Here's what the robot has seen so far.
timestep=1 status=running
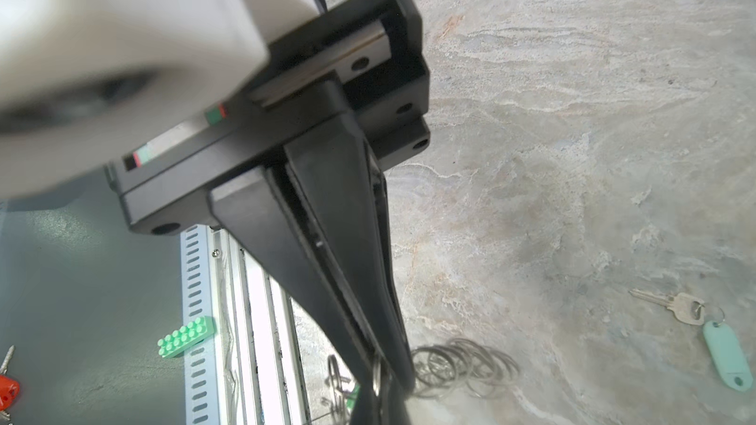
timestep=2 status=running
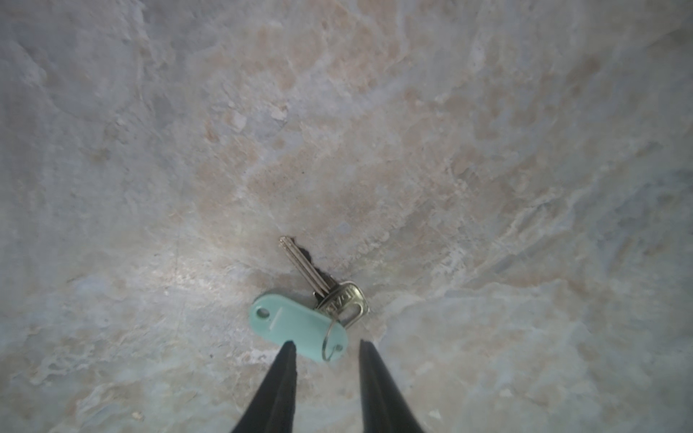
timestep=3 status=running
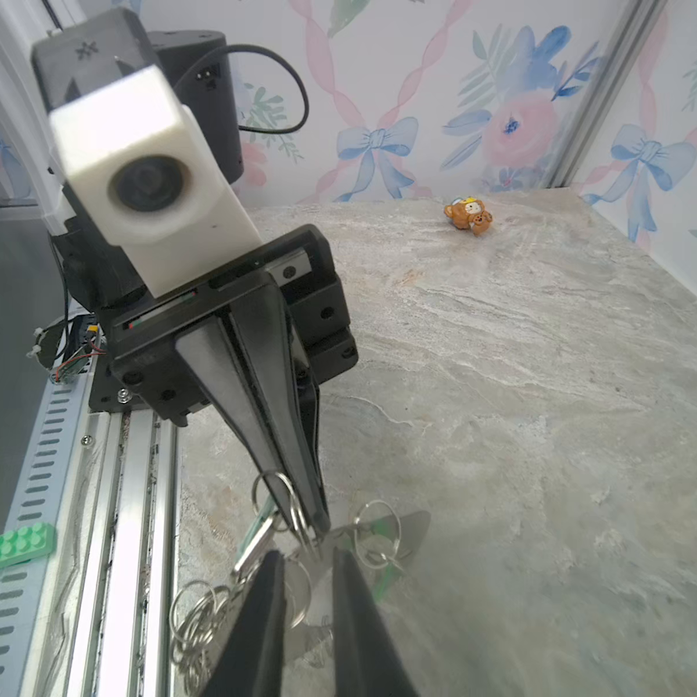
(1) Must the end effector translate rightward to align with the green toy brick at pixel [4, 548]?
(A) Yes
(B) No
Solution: (B) No
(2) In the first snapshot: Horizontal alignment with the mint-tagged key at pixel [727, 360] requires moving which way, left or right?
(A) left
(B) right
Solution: (B) right
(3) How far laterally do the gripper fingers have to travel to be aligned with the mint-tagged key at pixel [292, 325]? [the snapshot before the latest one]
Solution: 19 millimetres to the left
